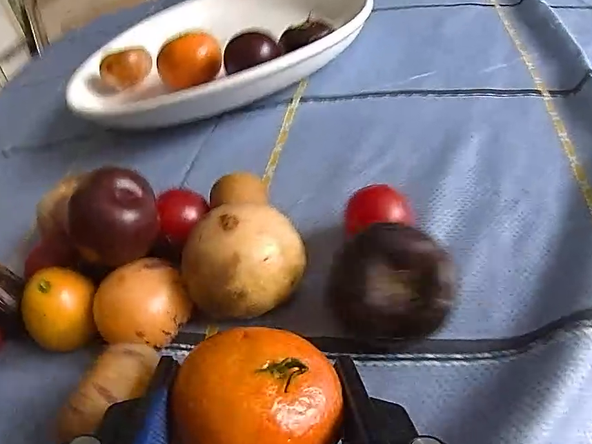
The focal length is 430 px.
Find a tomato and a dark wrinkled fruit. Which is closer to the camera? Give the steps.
Tomato: pixel (372, 205), depth ≈ 15.3 cm
Dark wrinkled fruit: pixel (391, 279), depth ≈ 12.7 cm
Compare the depths: 12.7 < 15.3
Answer: dark wrinkled fruit
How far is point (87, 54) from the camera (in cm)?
50.5
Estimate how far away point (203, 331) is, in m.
0.167
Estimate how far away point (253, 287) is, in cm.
14.4
